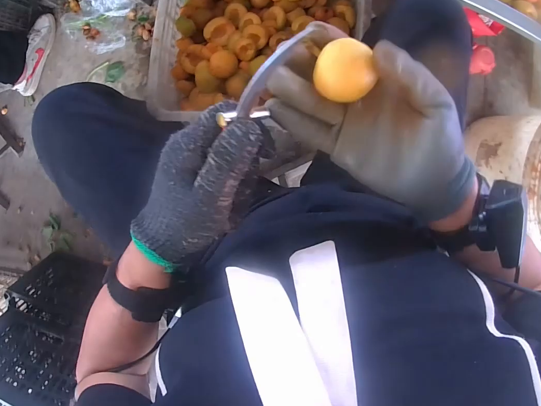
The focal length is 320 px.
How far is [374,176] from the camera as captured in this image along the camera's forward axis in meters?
0.219

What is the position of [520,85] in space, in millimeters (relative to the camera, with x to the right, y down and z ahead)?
(808, -392, 751)

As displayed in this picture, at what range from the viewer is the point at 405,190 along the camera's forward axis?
0.693 feet

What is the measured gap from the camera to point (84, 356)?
0.854ft

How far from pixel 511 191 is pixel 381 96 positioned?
118mm

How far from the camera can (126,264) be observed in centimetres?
24.0

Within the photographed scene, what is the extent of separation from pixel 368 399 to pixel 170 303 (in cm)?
20.0

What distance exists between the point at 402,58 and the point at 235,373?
8.41 inches

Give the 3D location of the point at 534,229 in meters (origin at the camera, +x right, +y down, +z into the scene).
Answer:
(0.525, 0.052, 0.476)

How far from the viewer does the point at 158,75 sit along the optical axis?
0.495m

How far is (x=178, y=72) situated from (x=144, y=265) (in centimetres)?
42.7

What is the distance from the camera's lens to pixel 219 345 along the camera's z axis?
0.611ft

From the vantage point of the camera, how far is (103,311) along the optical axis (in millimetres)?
253

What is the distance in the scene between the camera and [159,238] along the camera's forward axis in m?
0.223

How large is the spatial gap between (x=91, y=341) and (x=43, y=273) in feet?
2.390

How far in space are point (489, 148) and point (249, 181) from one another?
26.18 inches

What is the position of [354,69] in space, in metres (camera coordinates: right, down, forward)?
(0.052, -0.084, 0.182)

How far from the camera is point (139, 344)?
0.267 metres
